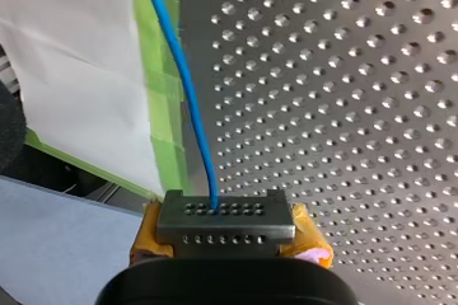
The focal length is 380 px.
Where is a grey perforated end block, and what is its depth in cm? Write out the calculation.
Location: (241, 230)
Edges: (158, 224), (293, 224)
Span in pixels = 293 − 158 = 135 px
True span ≈ 4.0 cm
Depth = focal length × true span / span in pixels = 380 × 4.0 / 135 = 11.3 cm
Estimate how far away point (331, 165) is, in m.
0.318
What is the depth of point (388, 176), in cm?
29.6
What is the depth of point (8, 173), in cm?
83.1
